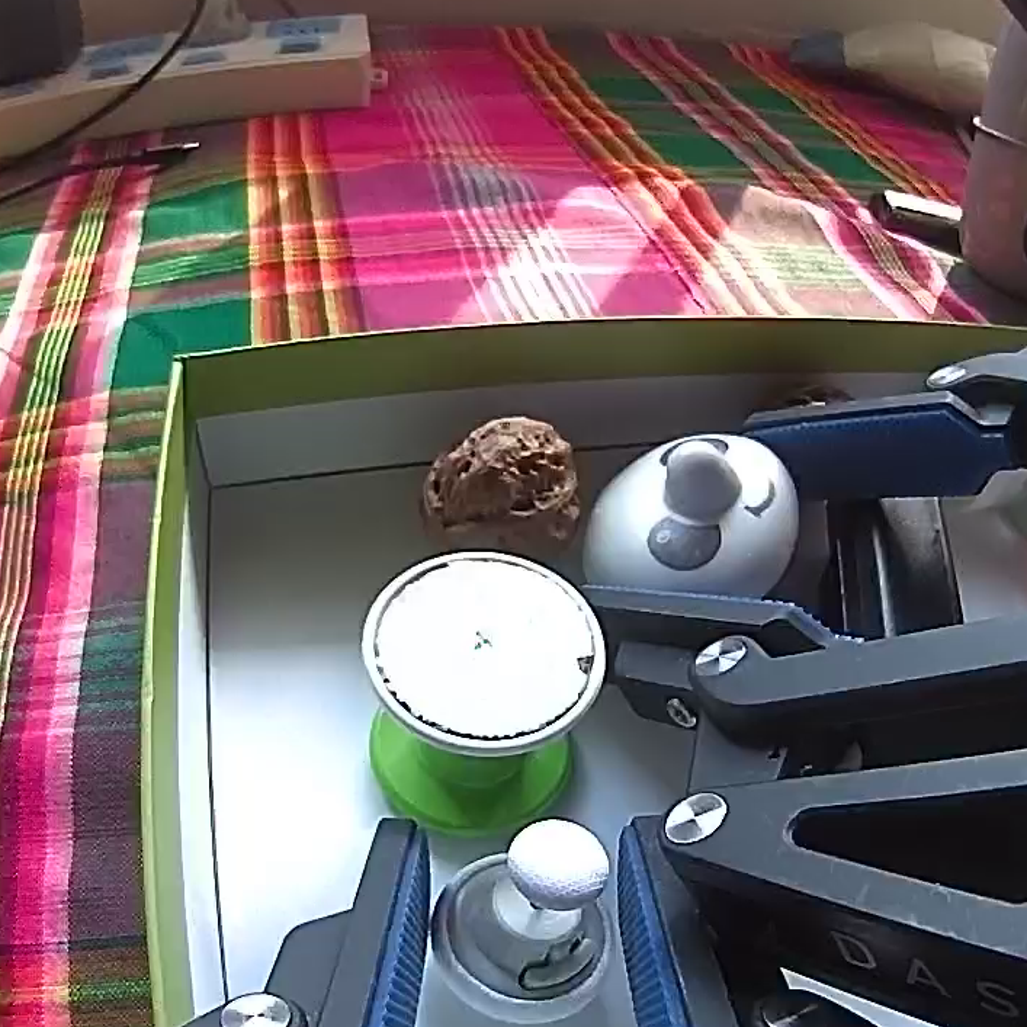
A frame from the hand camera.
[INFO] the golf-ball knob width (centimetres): 1.3
